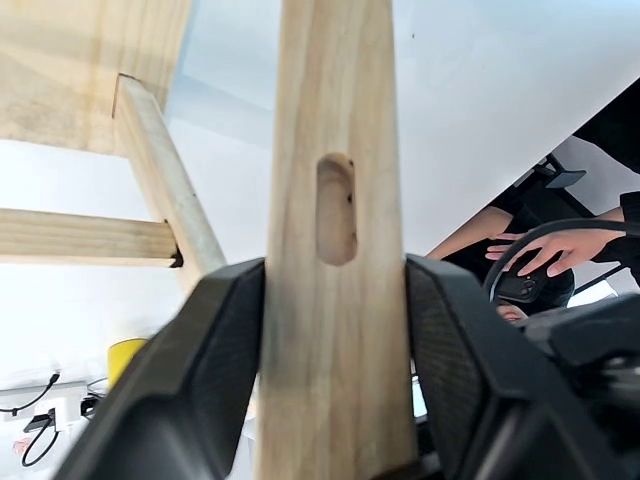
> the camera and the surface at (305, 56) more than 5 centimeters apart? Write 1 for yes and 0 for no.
1
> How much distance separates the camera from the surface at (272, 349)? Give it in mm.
83 millimeters
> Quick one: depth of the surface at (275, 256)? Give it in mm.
89 millimeters
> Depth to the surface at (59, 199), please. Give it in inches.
11.0 inches
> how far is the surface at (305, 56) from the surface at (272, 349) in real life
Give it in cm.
9.3 centimeters
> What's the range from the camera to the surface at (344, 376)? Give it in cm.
8.2 centimeters
